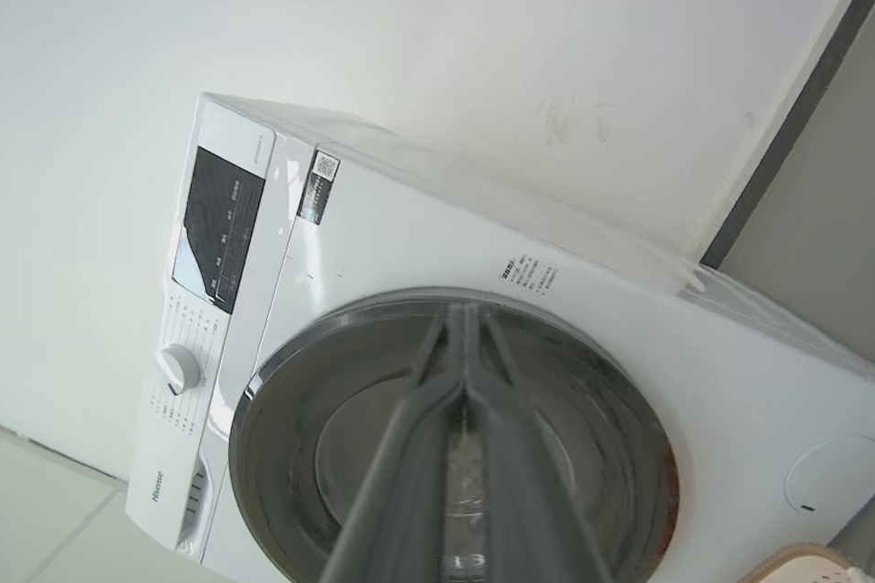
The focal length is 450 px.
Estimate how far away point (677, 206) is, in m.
0.967
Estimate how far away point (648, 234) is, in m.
0.993
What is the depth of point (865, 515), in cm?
51.1
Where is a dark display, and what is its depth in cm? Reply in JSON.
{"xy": [221, 232], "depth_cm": 45.9}
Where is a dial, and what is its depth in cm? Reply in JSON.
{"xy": [178, 370], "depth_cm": 50.6}
